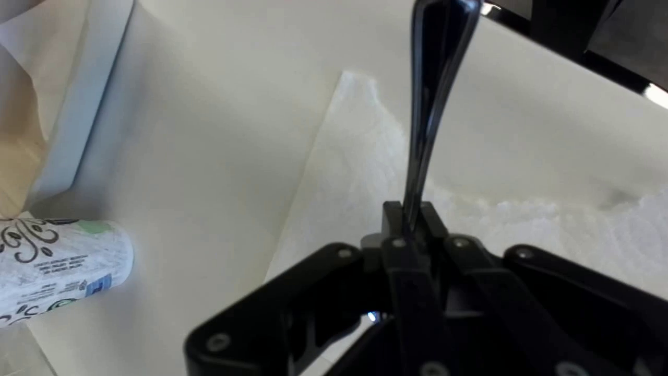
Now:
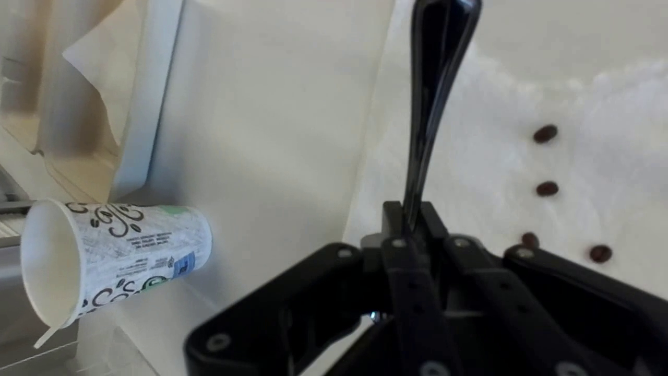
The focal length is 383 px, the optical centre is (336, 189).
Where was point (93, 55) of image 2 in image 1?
[28, 37]
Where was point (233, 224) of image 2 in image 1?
[157, 249]
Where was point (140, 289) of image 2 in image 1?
[44, 311]
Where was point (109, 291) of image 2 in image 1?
[8, 317]
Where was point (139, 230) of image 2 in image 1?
[50, 253]
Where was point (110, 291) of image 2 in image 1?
[9, 317]
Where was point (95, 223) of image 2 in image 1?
[0, 248]
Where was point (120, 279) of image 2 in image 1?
[22, 305]
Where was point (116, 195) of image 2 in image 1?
[35, 198]
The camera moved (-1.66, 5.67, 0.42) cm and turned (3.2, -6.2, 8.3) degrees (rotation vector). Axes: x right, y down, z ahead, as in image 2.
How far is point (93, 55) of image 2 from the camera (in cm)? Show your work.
Match in image 1: (28, 37)
Lens distortion: small
Without the rotation = (28, 37) rotated by (-3.2, 6.2, -8.3) degrees = (80, 110)
Disparity in y = 110 - 55 = 55 px
Pixels from centre = 110 - 189 = -79 px
Depth = (focal length * move down - pixels from centre * move ahead) / disparity = (383 * 5.67 - (-79) * 0.42) / 55 = (2171.61 - (-33.18)) / 55 = 2204.79 / 55 = 40.1 cm
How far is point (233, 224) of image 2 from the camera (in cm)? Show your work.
Match in image 1: (157, 249)
Lens distortion: small
Without the rotation = (157, 249) rotated by (-3.2, 6.2, -8.3) degrees = (215, 290)
Disparity in y = 290 - 224 = 66 px
Pixels from centre = 290 - 189 = 101 px
Depth = (focal length * move down - pixels from centre * move ahead) / disparity = (383 * 5.67 - 101 * 0.42) / 66 = (2171.61 - 42.42) / 66 = 2129.19 / 66 = 32.3 cm
